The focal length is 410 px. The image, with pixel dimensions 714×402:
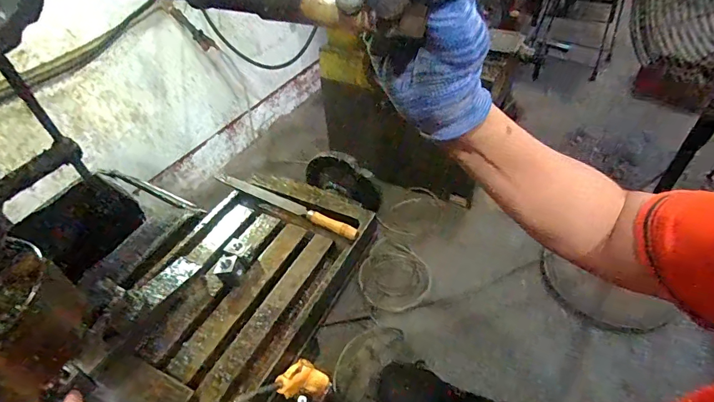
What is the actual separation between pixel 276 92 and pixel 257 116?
0.675 ft

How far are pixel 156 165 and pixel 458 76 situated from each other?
5.883 ft

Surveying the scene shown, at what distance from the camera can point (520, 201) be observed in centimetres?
33.3

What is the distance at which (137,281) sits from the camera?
551mm

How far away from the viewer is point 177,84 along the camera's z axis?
5.764ft

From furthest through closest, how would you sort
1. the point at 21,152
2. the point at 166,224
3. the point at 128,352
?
the point at 21,152 > the point at 166,224 > the point at 128,352

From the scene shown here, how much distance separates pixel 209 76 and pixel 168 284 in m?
1.606

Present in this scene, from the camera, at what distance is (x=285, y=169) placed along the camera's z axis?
2.004 m

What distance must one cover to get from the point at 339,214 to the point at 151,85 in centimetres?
139.0

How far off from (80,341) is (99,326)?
0.075 ft

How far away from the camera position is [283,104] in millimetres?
2390

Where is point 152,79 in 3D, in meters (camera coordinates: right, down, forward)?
(-0.823, -0.489, 1.645)

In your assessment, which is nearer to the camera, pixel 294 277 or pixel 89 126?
pixel 294 277

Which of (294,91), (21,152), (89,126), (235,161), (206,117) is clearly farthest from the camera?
(294,91)

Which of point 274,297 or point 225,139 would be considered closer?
point 274,297

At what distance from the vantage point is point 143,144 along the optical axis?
1.696 meters

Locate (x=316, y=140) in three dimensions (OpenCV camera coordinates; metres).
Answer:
(-0.243, -0.358, 2.424)

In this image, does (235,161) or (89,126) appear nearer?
(89,126)

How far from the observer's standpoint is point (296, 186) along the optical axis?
0.677m

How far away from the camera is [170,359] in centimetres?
47.1

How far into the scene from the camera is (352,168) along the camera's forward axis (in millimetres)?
724

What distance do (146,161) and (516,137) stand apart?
1748 mm

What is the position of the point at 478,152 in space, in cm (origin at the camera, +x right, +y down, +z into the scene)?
(9.1, -3.7, 30.7)
